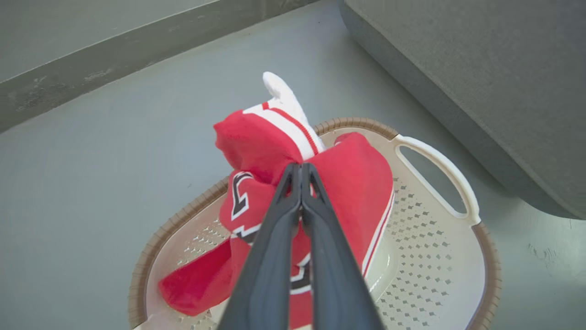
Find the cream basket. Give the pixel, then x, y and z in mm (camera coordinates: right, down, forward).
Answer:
(492, 271), at (177, 100, 189)

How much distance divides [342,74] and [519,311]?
48.7 cm

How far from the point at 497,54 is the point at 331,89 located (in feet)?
0.813

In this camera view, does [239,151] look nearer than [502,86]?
Yes

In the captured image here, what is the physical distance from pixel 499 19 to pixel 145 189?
0.482 metres

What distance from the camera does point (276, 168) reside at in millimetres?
101

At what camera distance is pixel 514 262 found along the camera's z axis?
1.119 feet

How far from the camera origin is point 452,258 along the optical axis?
0.747 feet

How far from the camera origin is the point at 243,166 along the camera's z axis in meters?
0.107

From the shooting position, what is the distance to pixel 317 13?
51.5 cm

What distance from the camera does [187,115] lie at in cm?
37.8

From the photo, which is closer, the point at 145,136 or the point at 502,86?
the point at 502,86

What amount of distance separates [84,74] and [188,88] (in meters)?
0.161

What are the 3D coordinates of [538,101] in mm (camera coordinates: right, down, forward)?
(266, -60, 228)

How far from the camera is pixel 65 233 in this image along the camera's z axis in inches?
11.41

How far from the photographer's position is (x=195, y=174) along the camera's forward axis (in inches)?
13.41

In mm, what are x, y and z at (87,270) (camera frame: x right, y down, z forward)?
(-266, 147, 277)

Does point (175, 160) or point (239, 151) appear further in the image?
point (175, 160)
